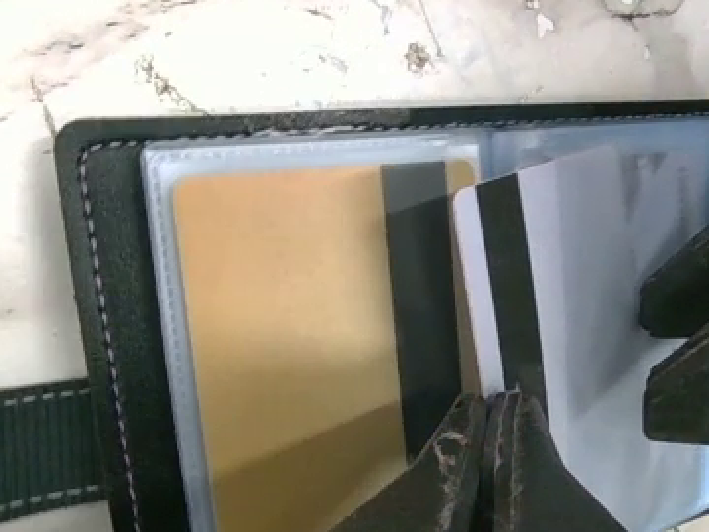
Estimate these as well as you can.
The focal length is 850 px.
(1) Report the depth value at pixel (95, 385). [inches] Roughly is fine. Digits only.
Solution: 6
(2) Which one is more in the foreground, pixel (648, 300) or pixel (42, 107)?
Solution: pixel (42, 107)
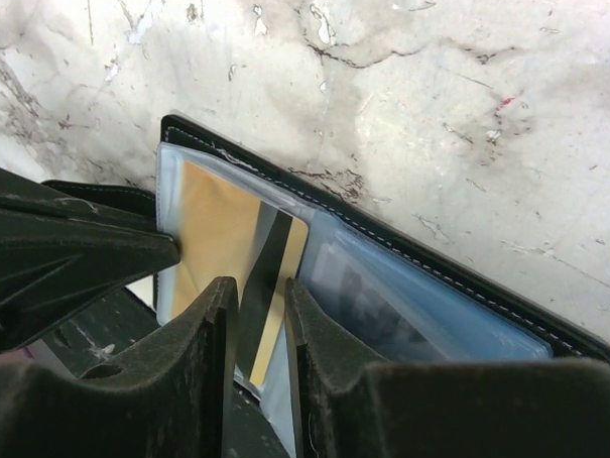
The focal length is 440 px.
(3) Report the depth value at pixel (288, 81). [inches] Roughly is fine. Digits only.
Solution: 5
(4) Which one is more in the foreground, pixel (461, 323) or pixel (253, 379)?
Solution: pixel (461, 323)
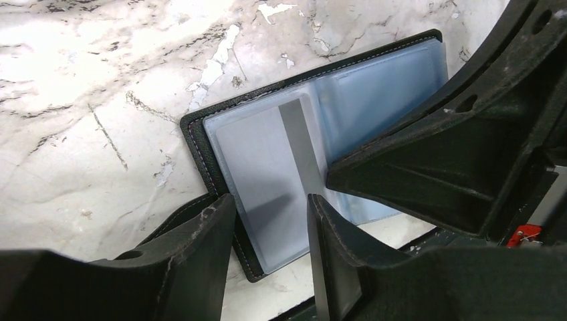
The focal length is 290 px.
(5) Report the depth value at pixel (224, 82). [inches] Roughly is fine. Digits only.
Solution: 6
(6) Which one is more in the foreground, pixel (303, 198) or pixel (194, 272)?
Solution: pixel (194, 272)
